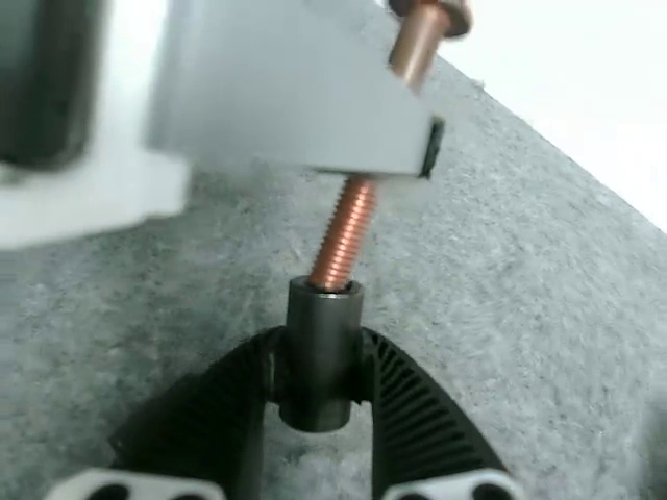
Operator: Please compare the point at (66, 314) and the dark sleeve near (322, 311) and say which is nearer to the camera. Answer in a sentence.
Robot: The dark sleeve near (322, 311) sits closer.
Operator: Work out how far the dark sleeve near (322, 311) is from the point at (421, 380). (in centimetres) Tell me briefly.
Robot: Straight line: 2.8 cm.
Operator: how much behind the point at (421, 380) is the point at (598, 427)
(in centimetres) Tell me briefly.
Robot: 13.6 cm farther.
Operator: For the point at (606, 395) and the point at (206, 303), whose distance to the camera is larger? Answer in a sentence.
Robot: The point at (606, 395) sits farther back.
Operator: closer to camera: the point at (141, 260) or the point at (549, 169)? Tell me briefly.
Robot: Going with the point at (141, 260).
